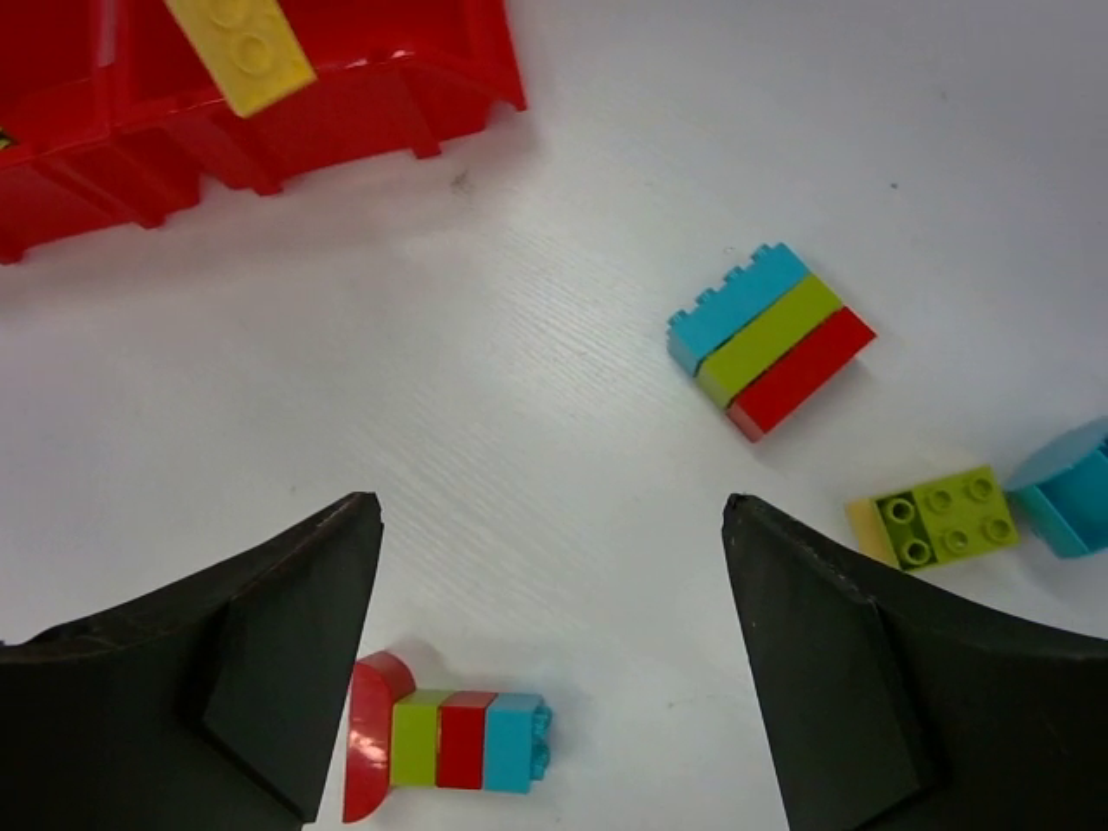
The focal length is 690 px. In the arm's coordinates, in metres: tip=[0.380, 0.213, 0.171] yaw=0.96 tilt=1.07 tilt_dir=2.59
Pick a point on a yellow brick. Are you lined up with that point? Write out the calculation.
Yellow brick: pixel (244, 38)
Spot straight below the gripper: (596, 535)
Gap right in the image ≈ -0.105 m
Gap up in the image ≈ 0.159 m
Image right, in the arm's axes = (cos(yaw), sin(yaw)) = (cos(0.96), sin(0.96)) = (0.574, 0.819)
Image up, in the arm's axes = (-sin(yaw), cos(yaw)) = (-0.819, 0.574)
Move = gap right · image right + gap up · image up = -0.105 · (0.574, 0.819) + 0.159 · (-0.819, 0.574) = (-0.190, 0.005) m
New position = tip + move = (0.380, 0.213) + (-0.190, 0.005) = (0.190, 0.218) m
Distance to move = √((-0.190)² + 0.005²) = 0.190 m
Lined up (within 0.02 m)? 0.190 ≥ 0.02, so no
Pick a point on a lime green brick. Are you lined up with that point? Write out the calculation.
Lime green brick: pixel (755, 347)
Spot straight below the gripper: (596, 535)
Gap right in the image ≈ 0.070 m
Gap up in the image ≈ 0.077 m
Image right, in the arm's axes = (cos(yaw), sin(yaw)) = (cos(0.96), sin(0.96)) = (0.574, 0.819)
Image up, in the arm's axes = (-sin(yaw), cos(yaw)) = (-0.819, 0.574)
Move = gap right · image right + gap up · image up = 0.070 · (0.574, 0.819) + 0.077 · (-0.819, 0.574) = (-0.023, 0.102) m
New position = tip + move = (0.380, 0.213) + (-0.023, 0.102) = (0.357, 0.315) m
Distance to move = √((-0.023)² + 0.102²) = 0.105 m
Lined up (within 0.02 m)? 0.105 ≥ 0.02, so no
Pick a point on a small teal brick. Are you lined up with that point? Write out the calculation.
Small teal brick: pixel (755, 286)
Spot straight below the gripper: (596, 535)
Gap right in the image ≈ 0.072 m
Gap up in the image ≈ 0.104 m
Image right, in the arm's axes = (cos(yaw), sin(yaw)) = (cos(0.96), sin(0.96)) = (0.574, 0.819)
Image up, in the arm's axes = (-sin(yaw), cos(yaw)) = (-0.819, 0.574)
Move = gap right · image right + gap up · image up = 0.072 · (0.574, 0.819) + 0.104 · (-0.819, 0.574) = (-0.044, 0.119) m
New position = tip + move = (0.380, 0.213) + (-0.044, 0.119) = (0.336, 0.332) m
Distance to move = √((-0.044)² + 0.119²) = 0.127 m
Lined up (within 0.02 m)? 0.127 ≥ 0.02, so no
